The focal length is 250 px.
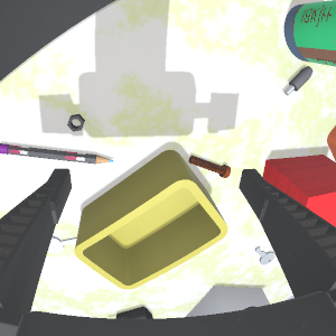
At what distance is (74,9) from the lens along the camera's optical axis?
64.2 cm

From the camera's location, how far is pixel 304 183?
0.696 feet

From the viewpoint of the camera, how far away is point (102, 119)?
207mm

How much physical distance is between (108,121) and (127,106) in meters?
0.021

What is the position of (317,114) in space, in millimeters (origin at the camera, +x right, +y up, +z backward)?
(168, 55, -246)

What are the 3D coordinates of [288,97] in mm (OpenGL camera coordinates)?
(123, 67, -230)

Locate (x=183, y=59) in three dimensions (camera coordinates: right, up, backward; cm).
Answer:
(1.4, 8.9, -19.7)

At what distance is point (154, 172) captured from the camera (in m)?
0.212

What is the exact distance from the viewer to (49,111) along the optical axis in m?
0.195

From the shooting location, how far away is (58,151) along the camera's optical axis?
207mm

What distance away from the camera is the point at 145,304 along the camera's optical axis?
0.336 m

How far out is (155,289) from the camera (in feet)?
1.055

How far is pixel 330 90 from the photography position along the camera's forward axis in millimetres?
236
